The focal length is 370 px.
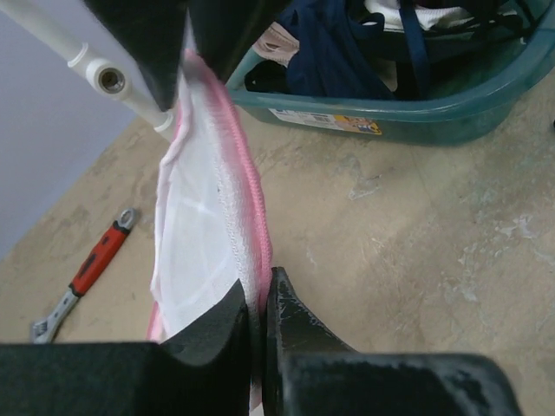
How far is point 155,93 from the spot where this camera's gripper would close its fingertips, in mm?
78

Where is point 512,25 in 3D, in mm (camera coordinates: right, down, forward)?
(176, -136, 273)

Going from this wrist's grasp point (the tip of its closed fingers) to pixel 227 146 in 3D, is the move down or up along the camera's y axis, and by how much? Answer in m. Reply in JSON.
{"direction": "up", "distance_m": 0.044}

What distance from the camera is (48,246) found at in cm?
61.1

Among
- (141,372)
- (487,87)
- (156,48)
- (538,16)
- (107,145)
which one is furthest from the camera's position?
(107,145)

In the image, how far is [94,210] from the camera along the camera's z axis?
0.591 m

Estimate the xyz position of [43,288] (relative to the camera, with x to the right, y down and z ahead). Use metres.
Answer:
(-0.351, 0.121, 0.562)

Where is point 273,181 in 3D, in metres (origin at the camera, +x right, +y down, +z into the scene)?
(-0.004, -0.029, 0.416)

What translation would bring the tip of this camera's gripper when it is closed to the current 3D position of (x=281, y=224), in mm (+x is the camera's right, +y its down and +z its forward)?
(9, -9, 235)

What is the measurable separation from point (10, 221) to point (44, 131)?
0.188 metres

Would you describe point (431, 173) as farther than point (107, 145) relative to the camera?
No

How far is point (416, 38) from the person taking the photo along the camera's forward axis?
0.281m

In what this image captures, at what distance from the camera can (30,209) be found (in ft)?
2.260

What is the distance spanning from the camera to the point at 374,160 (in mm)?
359

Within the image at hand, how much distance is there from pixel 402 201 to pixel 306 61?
143 millimetres

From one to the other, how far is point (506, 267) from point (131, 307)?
391 millimetres

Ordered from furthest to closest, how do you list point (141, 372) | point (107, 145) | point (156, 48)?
point (107, 145) > point (156, 48) > point (141, 372)

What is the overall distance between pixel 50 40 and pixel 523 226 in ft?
1.533

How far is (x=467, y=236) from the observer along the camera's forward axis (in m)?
0.283

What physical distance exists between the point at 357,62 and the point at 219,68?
19.9 centimetres

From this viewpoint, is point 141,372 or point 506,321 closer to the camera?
point 141,372

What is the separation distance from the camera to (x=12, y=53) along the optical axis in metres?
0.555

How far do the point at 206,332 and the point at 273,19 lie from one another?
9.4 cm

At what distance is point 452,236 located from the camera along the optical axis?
28.9 cm

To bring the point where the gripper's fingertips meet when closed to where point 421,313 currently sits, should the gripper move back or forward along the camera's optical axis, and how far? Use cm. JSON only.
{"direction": "forward", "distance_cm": 12.7}

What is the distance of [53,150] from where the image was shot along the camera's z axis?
2.146 ft
